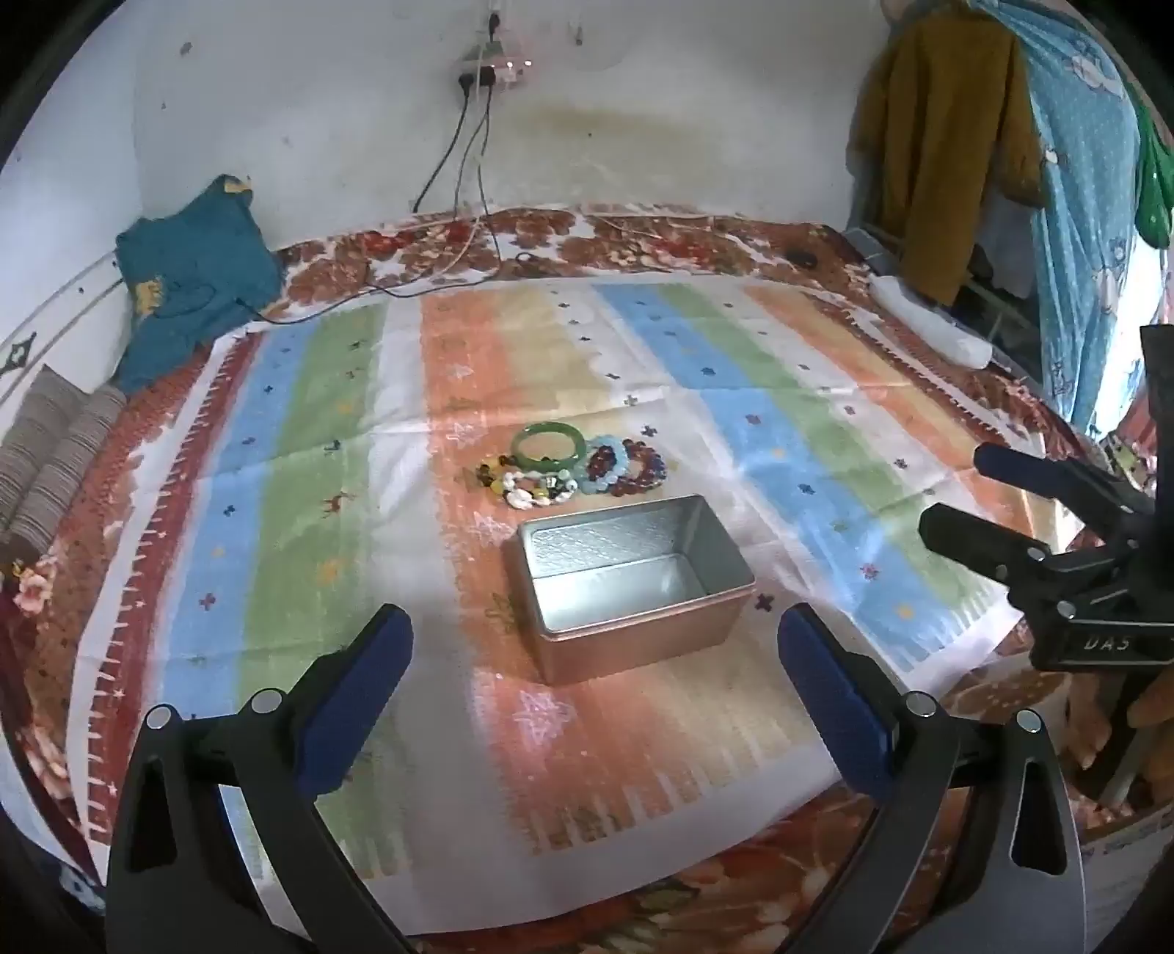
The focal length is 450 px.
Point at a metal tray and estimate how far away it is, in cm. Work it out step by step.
Position in the image: (637, 584)
Endpoints: (616, 507), (651, 662)
Size in pixels = √((651 − 616)² + (662 − 507)²) = 159 px
Real size ≈ 11.2 cm
Distance from the camera = focal length × real size ÷ size in pixels = 450 × 11.2 ÷ 159 = 31.7 cm
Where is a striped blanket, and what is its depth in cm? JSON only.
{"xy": [307, 492], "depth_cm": 37.8}
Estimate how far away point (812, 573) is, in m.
0.359
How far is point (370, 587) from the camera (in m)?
0.313
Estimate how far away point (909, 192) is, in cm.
84.9
